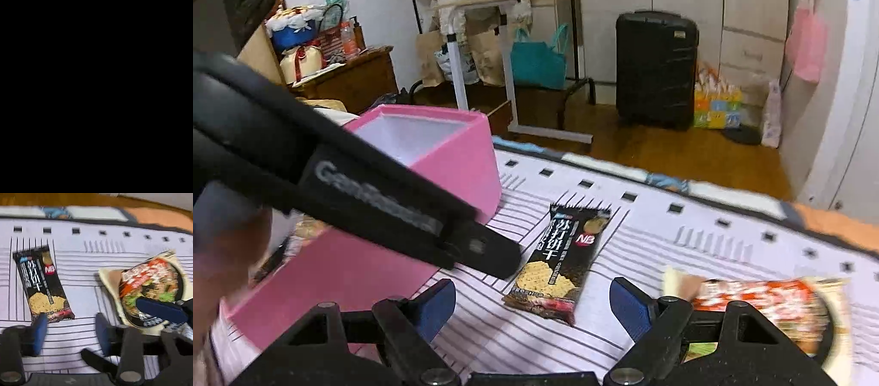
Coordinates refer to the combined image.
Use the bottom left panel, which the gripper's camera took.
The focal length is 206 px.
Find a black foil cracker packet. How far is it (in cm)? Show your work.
Location: (42, 284)
Edges: (24, 292), (59, 279)
Size in the image = √((59 - 24)² + (292 - 279)²) = 37 px
Real size ≈ 5.3 cm
Distance = focal length · real size / size in the image = 206 · 5.3 / 37 = 29.5 cm
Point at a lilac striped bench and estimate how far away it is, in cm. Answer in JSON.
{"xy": [121, 254], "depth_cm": 37.4}
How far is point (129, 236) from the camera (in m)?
0.406
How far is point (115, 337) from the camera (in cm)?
10.3
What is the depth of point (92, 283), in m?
0.323
